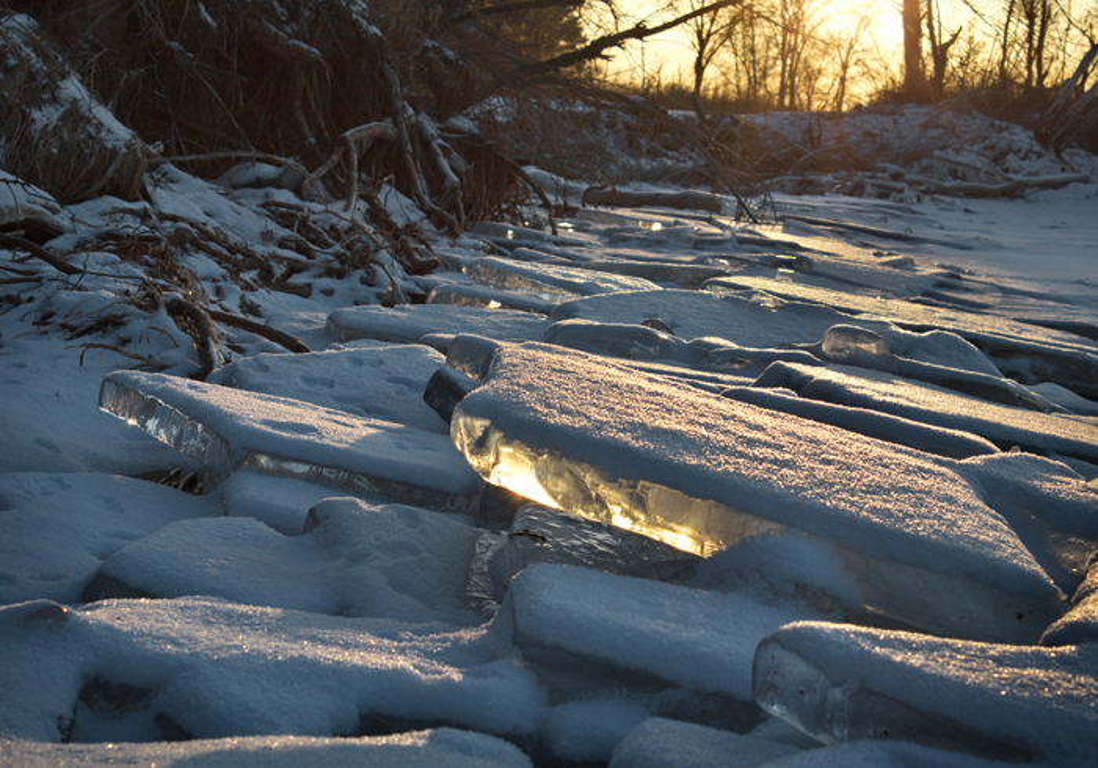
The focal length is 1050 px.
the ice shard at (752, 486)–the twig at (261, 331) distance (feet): 5.2
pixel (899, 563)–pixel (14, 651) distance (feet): 3.9
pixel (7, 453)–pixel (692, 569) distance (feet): 4.2
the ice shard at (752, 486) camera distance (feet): 5.2
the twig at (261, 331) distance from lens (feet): 8.9
